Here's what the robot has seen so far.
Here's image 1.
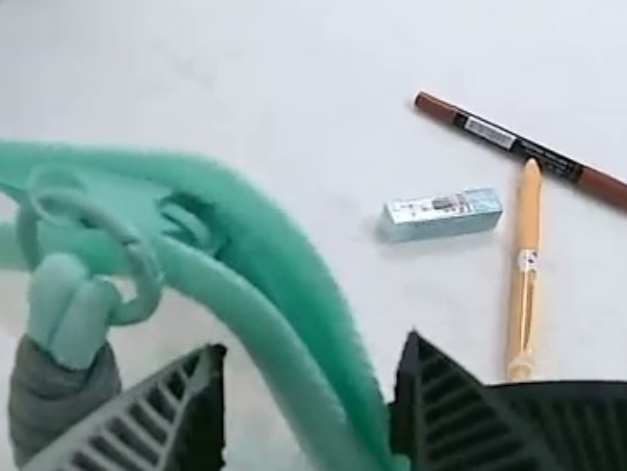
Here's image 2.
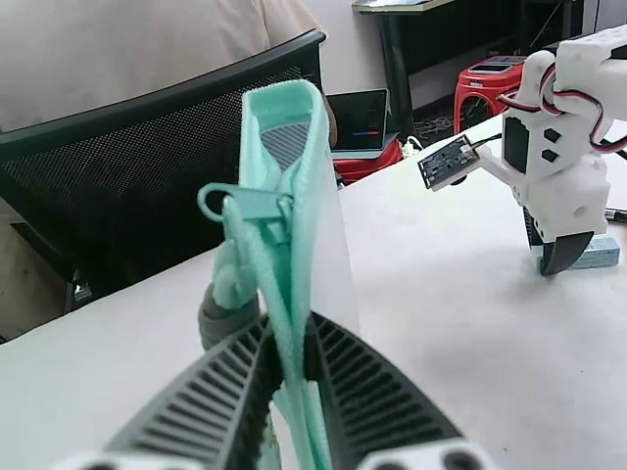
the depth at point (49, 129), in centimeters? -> 52.6cm, roughly.
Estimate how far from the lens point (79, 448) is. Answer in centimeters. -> Its depth is about 31.9cm.
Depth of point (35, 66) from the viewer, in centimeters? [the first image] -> It's 42.7cm away.
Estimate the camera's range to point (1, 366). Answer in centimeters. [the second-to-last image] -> Somewhere near 32.7cm.
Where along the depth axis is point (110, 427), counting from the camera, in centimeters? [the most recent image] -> Roughly 32.6cm.
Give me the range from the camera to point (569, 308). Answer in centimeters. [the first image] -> Its depth is about 35.7cm.
